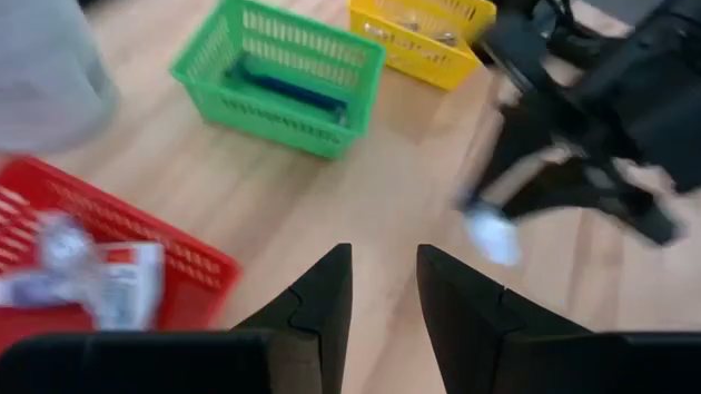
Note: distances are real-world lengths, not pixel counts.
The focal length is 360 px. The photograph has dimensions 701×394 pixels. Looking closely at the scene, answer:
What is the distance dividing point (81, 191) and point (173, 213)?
65 mm

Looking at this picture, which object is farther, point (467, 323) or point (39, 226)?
point (39, 226)

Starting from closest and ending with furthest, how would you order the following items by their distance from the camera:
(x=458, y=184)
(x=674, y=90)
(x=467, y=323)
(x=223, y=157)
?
1. (x=467, y=323)
2. (x=674, y=90)
3. (x=223, y=157)
4. (x=458, y=184)

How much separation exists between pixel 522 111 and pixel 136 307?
24.8 centimetres

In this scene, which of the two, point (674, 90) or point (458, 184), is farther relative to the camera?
point (458, 184)

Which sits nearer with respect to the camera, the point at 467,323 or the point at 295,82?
the point at 467,323

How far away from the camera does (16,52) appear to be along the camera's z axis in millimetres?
207

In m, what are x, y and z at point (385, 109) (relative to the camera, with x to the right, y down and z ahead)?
(0.036, -0.089, 0.369)

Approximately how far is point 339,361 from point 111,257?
0.191 metres

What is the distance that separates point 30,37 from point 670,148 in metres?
0.341

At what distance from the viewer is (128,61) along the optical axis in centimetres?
32.5

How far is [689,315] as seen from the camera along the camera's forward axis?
1.098 ft

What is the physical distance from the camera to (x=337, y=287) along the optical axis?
0.252ft

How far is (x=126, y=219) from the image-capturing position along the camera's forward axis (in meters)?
0.216

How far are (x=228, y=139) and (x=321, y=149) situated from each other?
80 mm

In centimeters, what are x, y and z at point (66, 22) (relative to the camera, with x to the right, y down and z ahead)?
(-17.7, -10.8, 22.4)

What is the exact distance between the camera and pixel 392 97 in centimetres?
37.8

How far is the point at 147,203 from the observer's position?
0.876ft

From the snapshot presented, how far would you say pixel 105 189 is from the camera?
26.4cm

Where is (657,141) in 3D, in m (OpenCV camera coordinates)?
(0.142, -0.026, 0.164)

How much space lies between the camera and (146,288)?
20.6 cm

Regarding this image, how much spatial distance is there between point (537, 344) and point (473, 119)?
1.228 ft

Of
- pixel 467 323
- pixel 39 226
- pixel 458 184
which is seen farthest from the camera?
pixel 458 184
